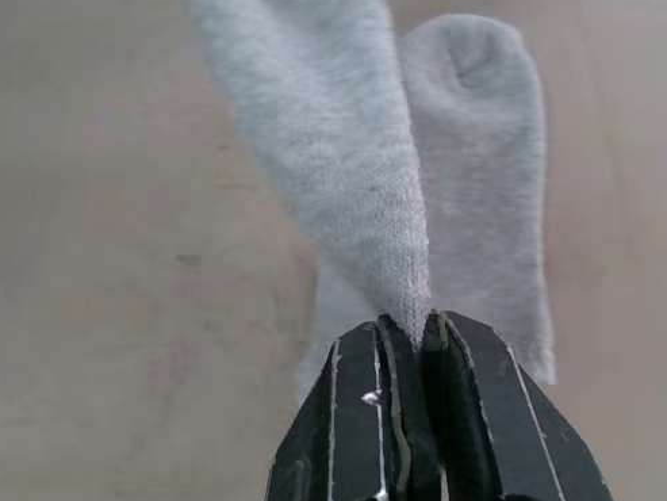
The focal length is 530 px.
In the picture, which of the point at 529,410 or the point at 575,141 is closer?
the point at 529,410

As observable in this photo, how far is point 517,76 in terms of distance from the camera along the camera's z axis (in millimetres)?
206

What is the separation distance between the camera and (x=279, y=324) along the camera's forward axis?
0.676 ft

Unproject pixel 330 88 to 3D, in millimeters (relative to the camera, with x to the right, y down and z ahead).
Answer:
(0, -33, 110)

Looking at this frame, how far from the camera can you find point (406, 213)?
92 mm

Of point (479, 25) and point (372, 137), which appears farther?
point (479, 25)

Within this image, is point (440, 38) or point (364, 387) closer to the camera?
point (364, 387)

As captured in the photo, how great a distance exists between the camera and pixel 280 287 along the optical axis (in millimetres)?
211

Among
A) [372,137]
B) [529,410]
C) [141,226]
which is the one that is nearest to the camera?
[529,410]

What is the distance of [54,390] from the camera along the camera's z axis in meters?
0.22

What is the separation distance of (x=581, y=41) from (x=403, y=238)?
17.1 cm

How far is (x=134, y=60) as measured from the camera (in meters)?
0.27

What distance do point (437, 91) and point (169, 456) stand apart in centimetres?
17.5

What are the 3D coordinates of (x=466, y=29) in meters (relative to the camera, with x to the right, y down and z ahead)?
(0.054, -0.091, 0.217)

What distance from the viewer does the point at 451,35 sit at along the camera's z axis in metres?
0.22

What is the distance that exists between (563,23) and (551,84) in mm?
29

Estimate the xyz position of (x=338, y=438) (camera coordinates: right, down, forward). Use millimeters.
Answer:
(1, 22, 62)

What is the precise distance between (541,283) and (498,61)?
0.09 metres

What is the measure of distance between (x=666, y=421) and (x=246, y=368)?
0.15 metres

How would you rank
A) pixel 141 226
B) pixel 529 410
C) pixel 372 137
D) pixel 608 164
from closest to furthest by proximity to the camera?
pixel 529 410 < pixel 372 137 < pixel 608 164 < pixel 141 226

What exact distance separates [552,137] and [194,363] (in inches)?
6.52

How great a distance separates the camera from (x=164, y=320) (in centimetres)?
21.9

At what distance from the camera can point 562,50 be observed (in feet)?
0.70
